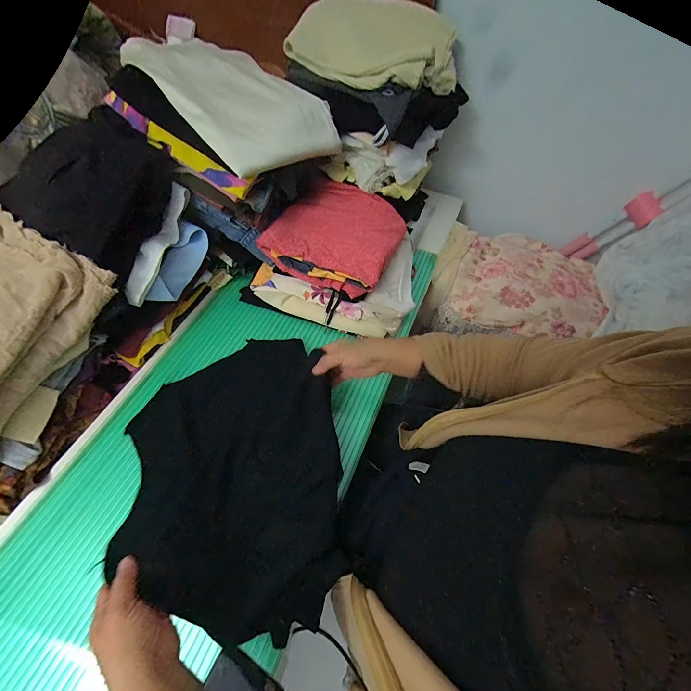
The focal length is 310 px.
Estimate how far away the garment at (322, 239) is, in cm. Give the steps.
Edges: (273, 221), (377, 282)
Actual size: about 25.0 cm
Size in pixels = sqrt((377 - 273)^2 + (282 - 221)^2) = 121 px
Distance from the camera = focal length * actual size / size in pixels = 310 * 25.0 / 121 = 64.0 cm
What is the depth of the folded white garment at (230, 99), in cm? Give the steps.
Edges: (130, 37), (326, 156)
Actual size: about 39.0 cm
Size in pixels = sqrt((326 - 130)^2 + (156 - 37)^2) = 229 px
Distance from the camera = focal length * actual size / size in pixels = 310 * 39.0 / 229 = 52.8 cm
